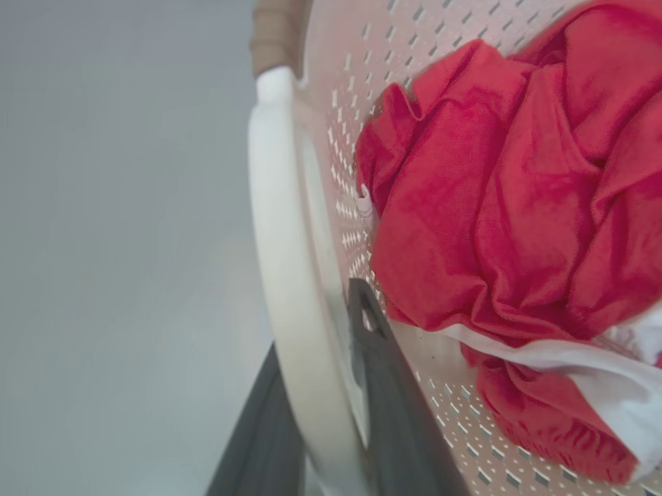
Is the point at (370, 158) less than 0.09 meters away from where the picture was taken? no
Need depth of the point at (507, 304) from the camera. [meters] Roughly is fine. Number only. 0.16
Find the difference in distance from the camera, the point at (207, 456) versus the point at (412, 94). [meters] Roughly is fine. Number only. 0.10
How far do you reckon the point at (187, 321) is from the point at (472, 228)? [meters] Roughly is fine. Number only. 0.21
